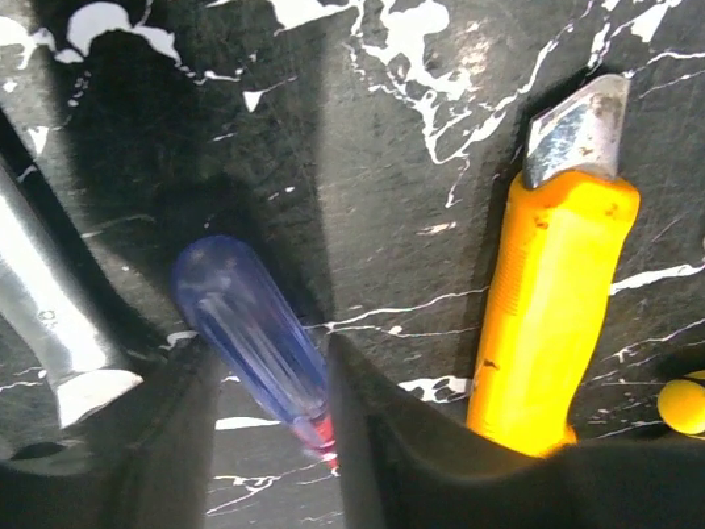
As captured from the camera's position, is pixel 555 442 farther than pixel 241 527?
No

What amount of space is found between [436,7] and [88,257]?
8.3cm

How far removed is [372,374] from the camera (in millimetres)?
109

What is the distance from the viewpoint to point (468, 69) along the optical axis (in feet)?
0.358

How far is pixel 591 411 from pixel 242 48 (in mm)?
199

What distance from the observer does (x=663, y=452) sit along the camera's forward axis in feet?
0.119

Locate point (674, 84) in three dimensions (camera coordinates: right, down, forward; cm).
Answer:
(6.5, -3.7, 12.5)

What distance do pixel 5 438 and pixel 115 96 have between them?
0.116 meters

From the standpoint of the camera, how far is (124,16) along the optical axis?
0.085 m

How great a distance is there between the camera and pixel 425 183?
0.126 m

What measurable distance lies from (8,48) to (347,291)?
0.296 feet

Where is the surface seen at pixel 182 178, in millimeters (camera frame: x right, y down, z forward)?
(-33, -17, 108)

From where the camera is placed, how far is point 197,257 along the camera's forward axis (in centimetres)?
12.0

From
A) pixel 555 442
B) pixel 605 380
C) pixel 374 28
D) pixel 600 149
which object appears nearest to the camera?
pixel 374 28

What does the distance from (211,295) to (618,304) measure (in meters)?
0.125

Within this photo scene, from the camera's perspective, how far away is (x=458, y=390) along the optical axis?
7.63 inches

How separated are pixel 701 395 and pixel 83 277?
19.8 cm

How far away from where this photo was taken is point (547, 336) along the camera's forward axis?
14.8 centimetres

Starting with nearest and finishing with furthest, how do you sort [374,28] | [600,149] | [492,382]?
[374,28] → [600,149] → [492,382]

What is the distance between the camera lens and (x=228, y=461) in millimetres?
192

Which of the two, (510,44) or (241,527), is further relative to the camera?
(241,527)

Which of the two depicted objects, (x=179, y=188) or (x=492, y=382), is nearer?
(x=179, y=188)

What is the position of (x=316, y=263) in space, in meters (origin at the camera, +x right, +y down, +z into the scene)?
(-0.009, 0.000, 0.135)
